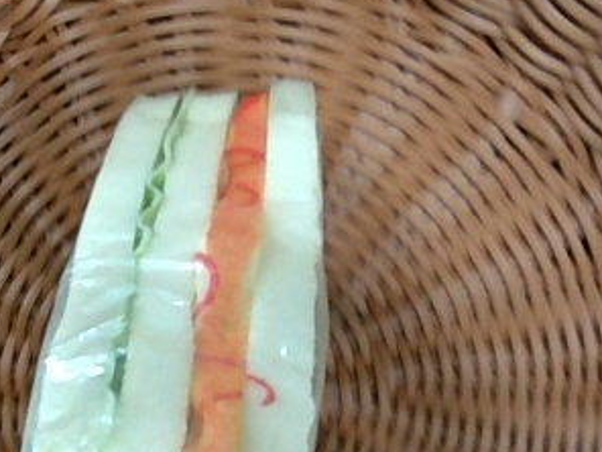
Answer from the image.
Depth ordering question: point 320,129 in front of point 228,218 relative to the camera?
no
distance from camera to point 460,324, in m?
approximately 0.220 meters
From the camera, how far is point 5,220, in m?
approximately 0.213 meters
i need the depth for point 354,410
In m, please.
approximately 0.222 meters
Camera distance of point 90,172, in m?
approximately 0.211 meters
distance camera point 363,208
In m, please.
approximately 0.218 meters
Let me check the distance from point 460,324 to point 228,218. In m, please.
approximately 0.084 meters
